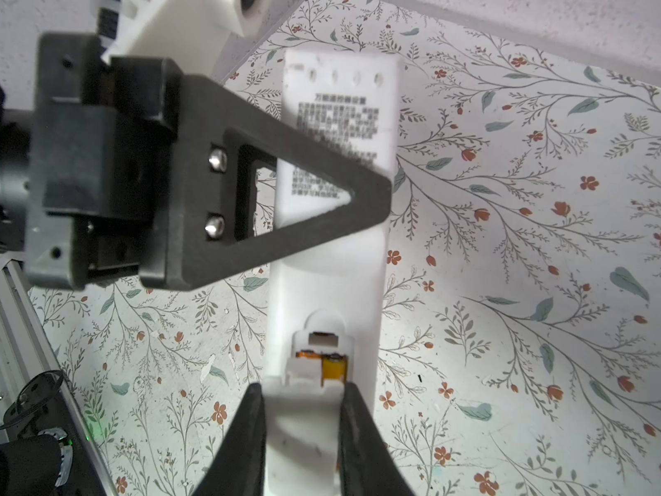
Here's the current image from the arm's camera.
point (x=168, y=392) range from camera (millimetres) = 310
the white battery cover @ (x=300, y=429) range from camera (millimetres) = 88
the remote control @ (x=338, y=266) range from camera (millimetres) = 111
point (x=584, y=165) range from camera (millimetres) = 325
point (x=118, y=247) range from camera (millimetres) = 81
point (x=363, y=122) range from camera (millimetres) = 109
